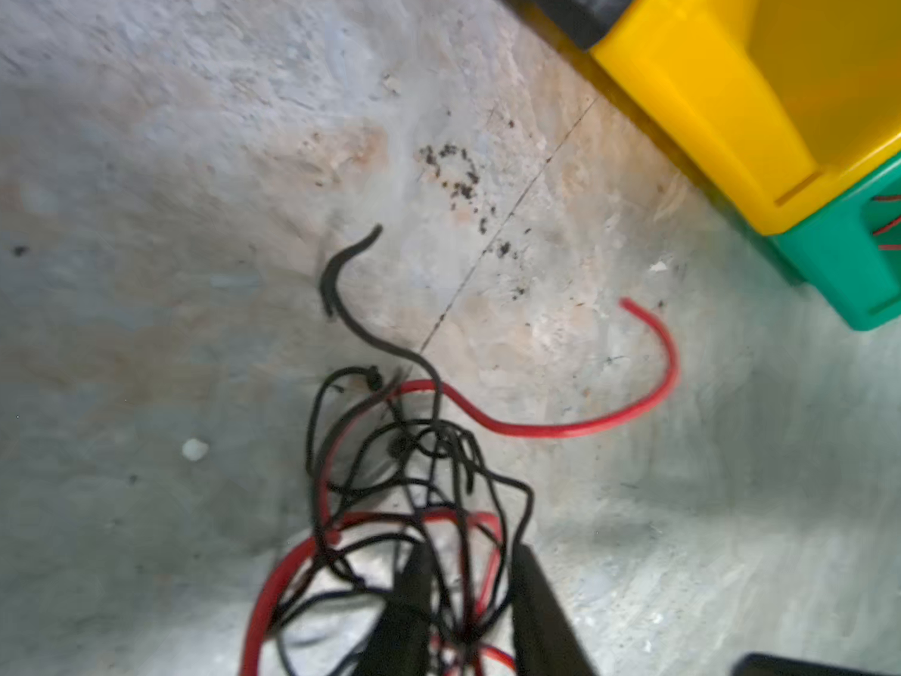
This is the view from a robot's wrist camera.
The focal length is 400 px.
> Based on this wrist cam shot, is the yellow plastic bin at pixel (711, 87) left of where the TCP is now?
no
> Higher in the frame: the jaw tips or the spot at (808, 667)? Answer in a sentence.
The jaw tips are higher in the frame.
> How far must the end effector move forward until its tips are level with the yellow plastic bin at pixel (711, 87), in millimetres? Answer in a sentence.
Depth-wise, along the approach, the yellow plastic bin at pixel (711, 87) lies in front of the fingers by 88 mm.
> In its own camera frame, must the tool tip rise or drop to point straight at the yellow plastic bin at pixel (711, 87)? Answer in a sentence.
As shown by the wrist cam, the gripper reaches the yellow plastic bin at pixel (711, 87) in aim by moving up.
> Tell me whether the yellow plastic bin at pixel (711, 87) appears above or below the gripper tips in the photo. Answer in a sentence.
In the photo, the yellow plastic bin at pixel (711, 87) is above the gripper tips.
